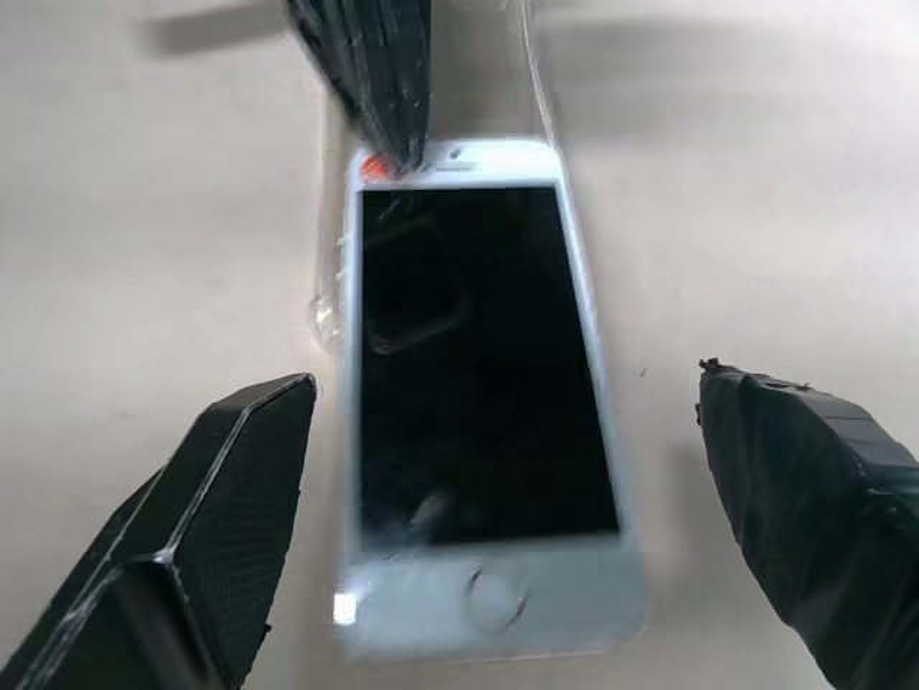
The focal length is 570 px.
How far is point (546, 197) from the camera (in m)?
0.135
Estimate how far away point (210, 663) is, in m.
0.063
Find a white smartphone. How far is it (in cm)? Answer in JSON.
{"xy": [493, 545], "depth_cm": 10.0}
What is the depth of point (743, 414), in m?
0.085
